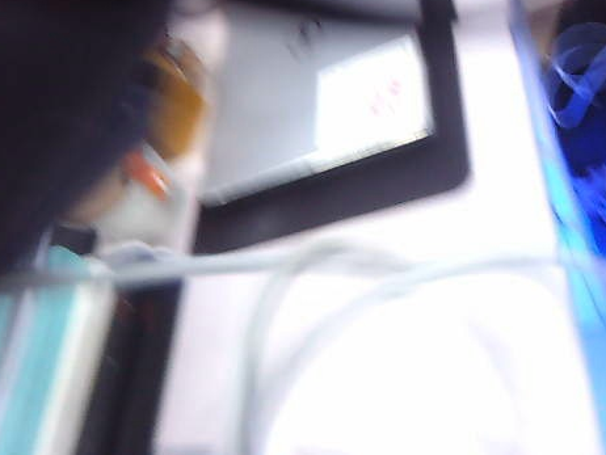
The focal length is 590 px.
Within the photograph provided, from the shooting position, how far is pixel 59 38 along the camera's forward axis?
93mm

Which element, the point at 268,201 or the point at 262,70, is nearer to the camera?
the point at 268,201

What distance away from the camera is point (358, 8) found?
22.27 inches

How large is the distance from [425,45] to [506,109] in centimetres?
10.7

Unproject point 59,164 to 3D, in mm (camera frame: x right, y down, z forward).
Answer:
(-39, -10, 97)

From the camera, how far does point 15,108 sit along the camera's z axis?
9.0 centimetres

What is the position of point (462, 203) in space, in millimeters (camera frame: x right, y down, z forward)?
(114, -17, 426)

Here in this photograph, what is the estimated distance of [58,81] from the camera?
92 mm

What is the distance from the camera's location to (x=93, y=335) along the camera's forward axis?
0.485 metres

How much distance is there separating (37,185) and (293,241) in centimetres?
40.1

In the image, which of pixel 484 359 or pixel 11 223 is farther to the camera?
pixel 484 359

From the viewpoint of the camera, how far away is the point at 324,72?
0.544 m

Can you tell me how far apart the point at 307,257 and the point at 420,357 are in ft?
0.430

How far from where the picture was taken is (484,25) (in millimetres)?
499

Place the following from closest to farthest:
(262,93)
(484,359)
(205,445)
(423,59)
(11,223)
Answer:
1. (11,223)
2. (484,359)
3. (205,445)
4. (423,59)
5. (262,93)

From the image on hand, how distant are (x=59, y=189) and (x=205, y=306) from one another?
1.378 ft

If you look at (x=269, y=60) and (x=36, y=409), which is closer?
(x=36, y=409)

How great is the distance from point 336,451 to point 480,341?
11.7 cm

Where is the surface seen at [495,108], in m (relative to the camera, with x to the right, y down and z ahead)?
(0.147, -0.091, 0.453)

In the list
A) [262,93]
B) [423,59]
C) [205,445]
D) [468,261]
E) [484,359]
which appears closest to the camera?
[484,359]

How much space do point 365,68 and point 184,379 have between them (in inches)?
11.92

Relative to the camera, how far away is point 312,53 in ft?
1.865

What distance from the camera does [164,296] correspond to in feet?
1.702
